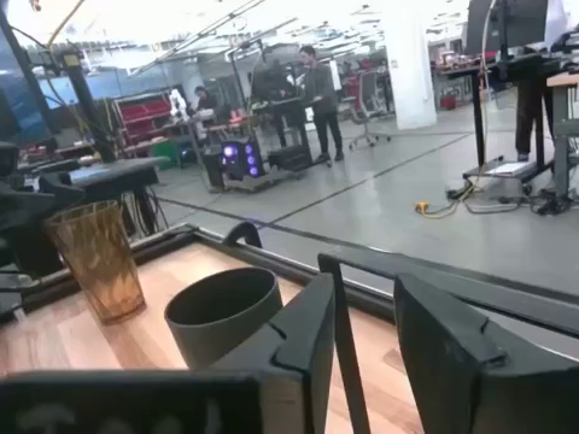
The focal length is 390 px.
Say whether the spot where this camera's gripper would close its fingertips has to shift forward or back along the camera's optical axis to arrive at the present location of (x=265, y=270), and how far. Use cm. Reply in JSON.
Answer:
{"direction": "forward", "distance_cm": 18.3}

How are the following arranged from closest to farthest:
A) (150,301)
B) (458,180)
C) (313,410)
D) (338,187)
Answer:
(313,410)
(150,301)
(458,180)
(338,187)

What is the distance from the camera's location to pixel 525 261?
2010mm

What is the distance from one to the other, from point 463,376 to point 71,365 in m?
0.533

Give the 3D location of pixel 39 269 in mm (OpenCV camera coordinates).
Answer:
(-613, 130, 1014)

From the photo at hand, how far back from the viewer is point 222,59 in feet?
17.032

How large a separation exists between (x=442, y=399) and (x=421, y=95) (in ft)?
18.335

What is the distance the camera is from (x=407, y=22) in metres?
4.928

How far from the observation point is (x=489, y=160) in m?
3.412

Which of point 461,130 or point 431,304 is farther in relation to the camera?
point 461,130

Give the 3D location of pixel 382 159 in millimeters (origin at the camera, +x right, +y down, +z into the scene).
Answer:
(1212, -738, 4951)

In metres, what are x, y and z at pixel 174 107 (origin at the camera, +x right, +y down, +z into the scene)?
(-1.460, -1.399, 5.153)

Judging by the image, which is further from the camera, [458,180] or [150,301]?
[458,180]

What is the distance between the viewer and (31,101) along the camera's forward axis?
0.888 meters

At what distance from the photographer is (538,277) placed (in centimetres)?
183.8

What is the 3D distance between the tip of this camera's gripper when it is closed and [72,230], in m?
0.498

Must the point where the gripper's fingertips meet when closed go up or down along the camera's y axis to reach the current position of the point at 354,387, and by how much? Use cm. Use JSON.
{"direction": "down", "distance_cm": 6.7}

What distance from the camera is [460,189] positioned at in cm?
321.5

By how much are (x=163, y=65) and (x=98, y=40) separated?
2.433 ft

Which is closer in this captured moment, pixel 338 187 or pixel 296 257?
pixel 296 257

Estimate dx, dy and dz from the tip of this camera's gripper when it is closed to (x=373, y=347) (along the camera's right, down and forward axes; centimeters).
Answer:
(6.2, 10.9, 26.8)

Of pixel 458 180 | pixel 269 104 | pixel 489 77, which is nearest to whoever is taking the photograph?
pixel 489 77

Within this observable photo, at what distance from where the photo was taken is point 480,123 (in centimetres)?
314.4

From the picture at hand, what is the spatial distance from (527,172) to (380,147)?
8.968 ft

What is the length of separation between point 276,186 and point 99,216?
444.0 cm

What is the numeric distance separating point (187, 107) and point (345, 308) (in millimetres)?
5367

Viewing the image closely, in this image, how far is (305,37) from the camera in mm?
5231
